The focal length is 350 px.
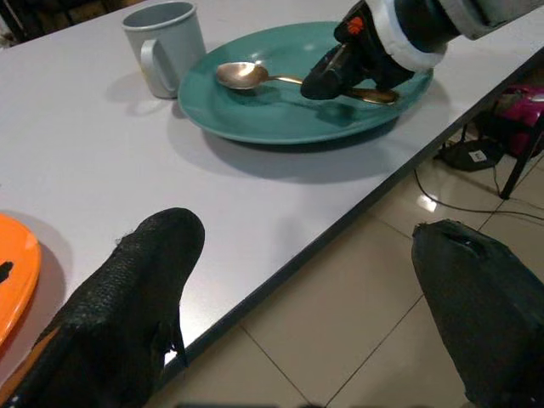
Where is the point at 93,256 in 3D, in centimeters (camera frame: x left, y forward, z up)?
(12.7, 24.1, -3.6)

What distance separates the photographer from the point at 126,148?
32.5cm

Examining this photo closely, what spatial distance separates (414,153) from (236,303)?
0.17m

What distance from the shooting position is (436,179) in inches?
44.00

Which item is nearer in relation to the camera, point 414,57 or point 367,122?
point 414,57

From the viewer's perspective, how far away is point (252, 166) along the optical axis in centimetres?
27.8

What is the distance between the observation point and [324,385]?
2.574ft

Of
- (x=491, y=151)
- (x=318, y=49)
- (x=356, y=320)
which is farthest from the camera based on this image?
(x=491, y=151)

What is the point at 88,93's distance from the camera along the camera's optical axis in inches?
16.41

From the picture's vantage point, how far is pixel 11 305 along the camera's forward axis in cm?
20.7

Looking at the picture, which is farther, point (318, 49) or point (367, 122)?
point (318, 49)

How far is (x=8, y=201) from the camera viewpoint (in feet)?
0.98

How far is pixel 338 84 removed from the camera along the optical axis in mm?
248

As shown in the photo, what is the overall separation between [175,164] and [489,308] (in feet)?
0.88

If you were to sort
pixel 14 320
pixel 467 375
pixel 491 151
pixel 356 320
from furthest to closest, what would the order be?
1. pixel 491 151
2. pixel 356 320
3. pixel 14 320
4. pixel 467 375

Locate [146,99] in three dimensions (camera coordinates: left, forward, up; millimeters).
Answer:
(143, 381, 116)

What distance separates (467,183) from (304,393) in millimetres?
802

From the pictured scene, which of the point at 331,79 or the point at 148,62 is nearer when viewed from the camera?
the point at 331,79

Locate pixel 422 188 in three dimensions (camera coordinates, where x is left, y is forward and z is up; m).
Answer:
(-0.469, 1.103, 0.052)

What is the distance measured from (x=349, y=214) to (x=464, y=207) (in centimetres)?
95.0

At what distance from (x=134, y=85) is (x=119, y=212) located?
21.1cm

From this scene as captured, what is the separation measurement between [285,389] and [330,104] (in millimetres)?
700

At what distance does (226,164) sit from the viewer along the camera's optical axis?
28.5cm
